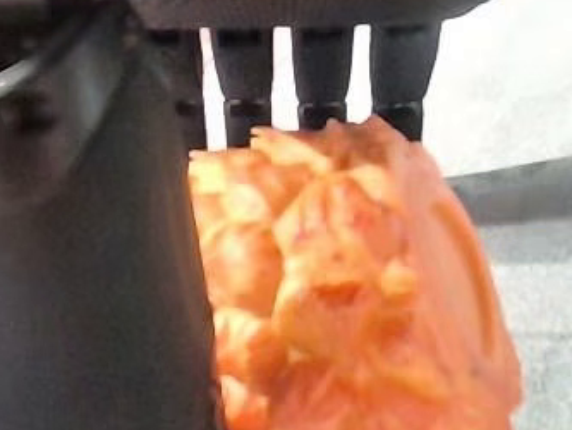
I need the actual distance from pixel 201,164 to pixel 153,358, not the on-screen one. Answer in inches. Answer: around 2.5 inches
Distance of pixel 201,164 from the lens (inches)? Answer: around 4.6 inches
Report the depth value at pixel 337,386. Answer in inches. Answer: around 3.8 inches
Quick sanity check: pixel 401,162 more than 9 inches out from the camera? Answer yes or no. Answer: no
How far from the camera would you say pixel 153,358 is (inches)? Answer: around 2.4 inches
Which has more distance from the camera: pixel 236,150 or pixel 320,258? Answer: pixel 236,150
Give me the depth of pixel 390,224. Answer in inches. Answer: around 4.0 inches
